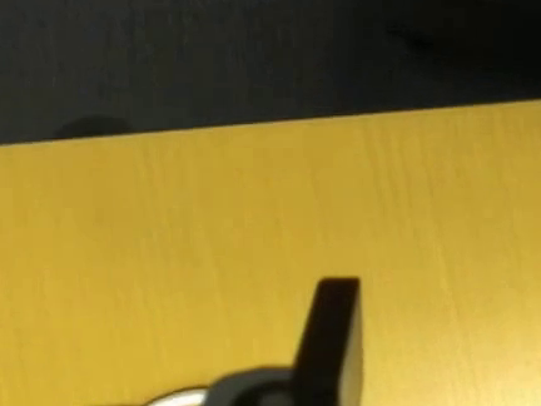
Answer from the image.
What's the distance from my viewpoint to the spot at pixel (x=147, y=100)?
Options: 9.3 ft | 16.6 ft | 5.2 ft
5.2 ft

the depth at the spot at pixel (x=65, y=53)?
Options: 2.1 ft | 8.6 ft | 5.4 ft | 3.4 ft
5.4 ft

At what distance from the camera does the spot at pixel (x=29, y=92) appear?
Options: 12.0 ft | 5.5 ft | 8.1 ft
5.5 ft

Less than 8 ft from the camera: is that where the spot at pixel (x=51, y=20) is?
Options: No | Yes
Yes

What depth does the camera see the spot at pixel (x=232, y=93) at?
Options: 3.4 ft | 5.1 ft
5.1 ft

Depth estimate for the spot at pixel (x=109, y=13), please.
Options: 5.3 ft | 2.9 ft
5.3 ft

